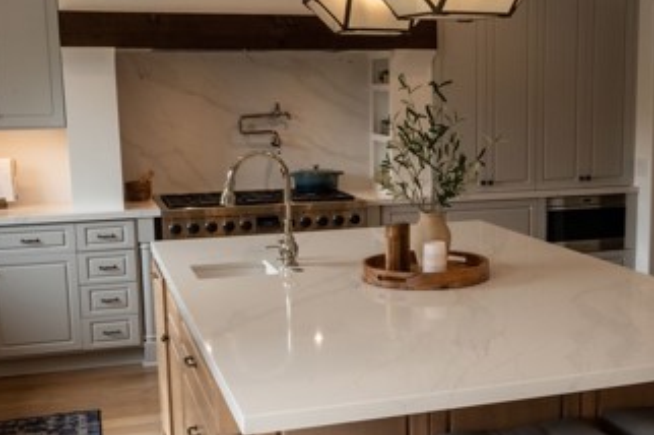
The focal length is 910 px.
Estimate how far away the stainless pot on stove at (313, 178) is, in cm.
537.1
